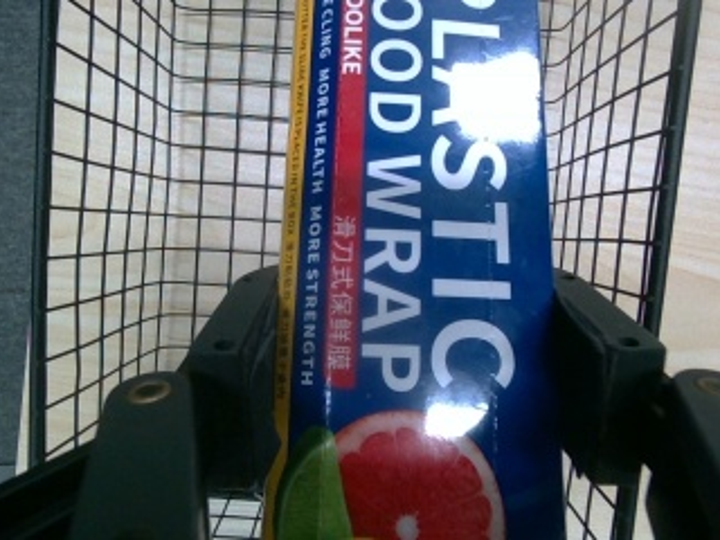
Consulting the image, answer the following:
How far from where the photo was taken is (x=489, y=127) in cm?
8.7

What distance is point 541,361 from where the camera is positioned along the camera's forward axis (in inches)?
3.23

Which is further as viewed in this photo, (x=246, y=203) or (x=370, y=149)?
(x=246, y=203)

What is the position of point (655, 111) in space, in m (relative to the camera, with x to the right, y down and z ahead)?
(0.114, -0.061, 0.188)

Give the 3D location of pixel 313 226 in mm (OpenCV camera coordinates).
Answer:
(-8, -7, 83)

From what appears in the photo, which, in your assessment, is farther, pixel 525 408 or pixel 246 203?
pixel 246 203

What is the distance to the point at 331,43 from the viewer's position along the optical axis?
0.288ft

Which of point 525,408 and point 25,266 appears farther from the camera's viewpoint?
point 25,266

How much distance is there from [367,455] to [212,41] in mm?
169

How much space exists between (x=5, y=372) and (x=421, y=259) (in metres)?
0.993

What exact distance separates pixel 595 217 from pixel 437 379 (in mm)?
143

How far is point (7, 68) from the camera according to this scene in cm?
79.0

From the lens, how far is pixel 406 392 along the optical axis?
0.257 feet

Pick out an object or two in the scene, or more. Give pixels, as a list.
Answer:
- black wire-mesh basket (106, 169)

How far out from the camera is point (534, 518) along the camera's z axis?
0.076 meters

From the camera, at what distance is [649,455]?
0.235ft

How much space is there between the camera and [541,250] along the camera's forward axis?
0.277 feet
